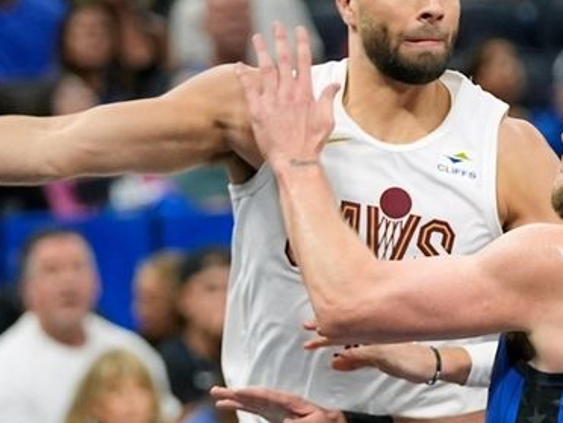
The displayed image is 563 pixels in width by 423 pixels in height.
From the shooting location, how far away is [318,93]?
1140cm

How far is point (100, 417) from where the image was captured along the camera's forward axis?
17534 millimetres

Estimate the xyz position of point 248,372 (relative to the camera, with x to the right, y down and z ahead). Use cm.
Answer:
(-9, 45, 1167)

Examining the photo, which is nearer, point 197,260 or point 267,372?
point 267,372

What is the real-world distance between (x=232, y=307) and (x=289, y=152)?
174 centimetres

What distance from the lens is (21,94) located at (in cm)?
2088

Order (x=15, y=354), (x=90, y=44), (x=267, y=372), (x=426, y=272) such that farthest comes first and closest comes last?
(x=90, y=44) > (x=15, y=354) > (x=267, y=372) > (x=426, y=272)

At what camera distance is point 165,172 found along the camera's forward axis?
11.4m

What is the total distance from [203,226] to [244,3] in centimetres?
226

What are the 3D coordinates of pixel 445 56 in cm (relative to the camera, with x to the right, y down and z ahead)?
(44, -41, 1117)

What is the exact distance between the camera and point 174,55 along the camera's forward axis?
2406 centimetres

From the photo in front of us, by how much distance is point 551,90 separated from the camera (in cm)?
2524

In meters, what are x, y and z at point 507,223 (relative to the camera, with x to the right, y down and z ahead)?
(0.62, 0.03, 11.37)

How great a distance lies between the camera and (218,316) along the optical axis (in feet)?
63.5

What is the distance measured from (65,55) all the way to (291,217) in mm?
12835

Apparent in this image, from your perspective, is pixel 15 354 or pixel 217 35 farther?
pixel 217 35

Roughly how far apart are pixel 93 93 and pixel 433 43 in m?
11.1

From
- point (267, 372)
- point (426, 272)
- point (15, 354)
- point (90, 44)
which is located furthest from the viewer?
point (90, 44)

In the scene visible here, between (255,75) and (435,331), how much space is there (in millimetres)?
1174

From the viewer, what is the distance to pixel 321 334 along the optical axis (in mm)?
9713

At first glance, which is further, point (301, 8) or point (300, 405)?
point (301, 8)

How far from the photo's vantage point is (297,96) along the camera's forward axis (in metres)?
10.2

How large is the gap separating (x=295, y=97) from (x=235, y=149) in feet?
3.39
